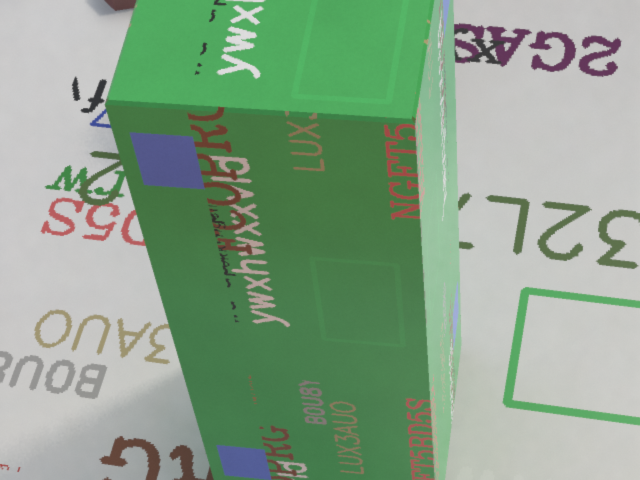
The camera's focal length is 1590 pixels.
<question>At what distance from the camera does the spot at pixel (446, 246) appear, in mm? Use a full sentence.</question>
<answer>In camera coordinates, the spot at pixel (446, 246) has a depth of 442 mm.</answer>
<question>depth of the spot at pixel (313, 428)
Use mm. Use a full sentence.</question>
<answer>The distance between the lens and the spot at pixel (313, 428) is 449 mm.</answer>
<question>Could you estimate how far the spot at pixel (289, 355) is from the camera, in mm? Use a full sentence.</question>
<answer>Seen from the camera, the spot at pixel (289, 355) lies at a depth of 419 mm.</answer>
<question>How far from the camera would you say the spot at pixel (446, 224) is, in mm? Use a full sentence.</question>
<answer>The distance from the camera to the spot at pixel (446, 224) comes out to 436 mm.</answer>
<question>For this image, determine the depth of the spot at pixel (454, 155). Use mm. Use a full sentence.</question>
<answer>The spot at pixel (454, 155) lies at roughly 446 mm from the camera.</answer>
